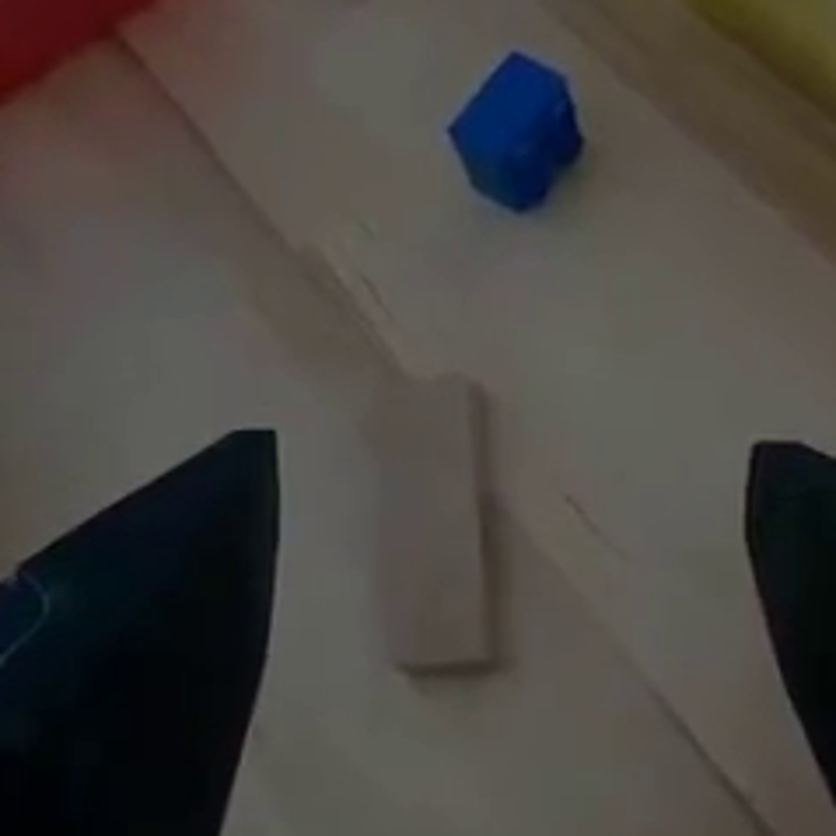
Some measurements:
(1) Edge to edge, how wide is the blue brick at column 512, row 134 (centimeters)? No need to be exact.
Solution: The span of the blue brick at column 512, row 134 from edge to edge is 4 centimeters.
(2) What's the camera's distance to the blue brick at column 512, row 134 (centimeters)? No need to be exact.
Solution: The blue brick at column 512, row 134 sits 32 centimeters from the camera.
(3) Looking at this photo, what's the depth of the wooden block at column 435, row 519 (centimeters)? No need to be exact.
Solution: From the lens, the wooden block at column 435, row 519 is about 29 centimeters away.
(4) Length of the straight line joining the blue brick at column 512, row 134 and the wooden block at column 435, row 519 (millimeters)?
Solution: Measured in 3D, the distance from the blue brick at column 512, row 134 to the wooden block at column 435, row 519 is 107 millimeters.
